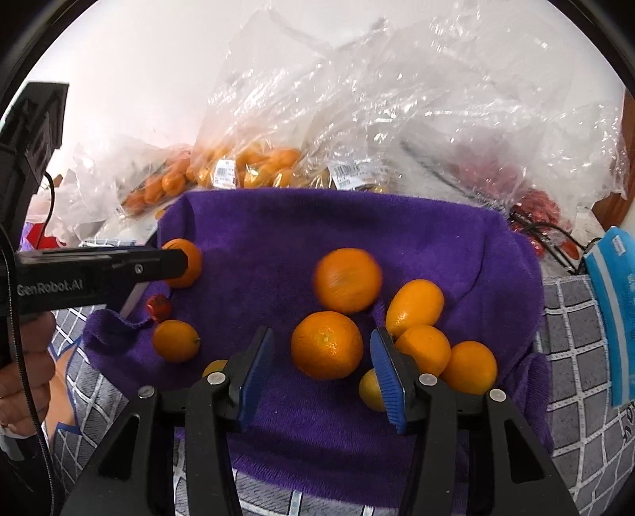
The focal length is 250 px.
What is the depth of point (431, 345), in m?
0.109
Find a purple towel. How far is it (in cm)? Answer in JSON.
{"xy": [314, 439], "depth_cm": 11.5}
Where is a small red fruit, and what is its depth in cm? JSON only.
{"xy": [159, 307], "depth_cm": 16.5}
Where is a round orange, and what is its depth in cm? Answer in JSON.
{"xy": [327, 348], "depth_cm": 10.8}
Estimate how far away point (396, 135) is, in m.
0.176
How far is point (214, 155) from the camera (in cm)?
28.0
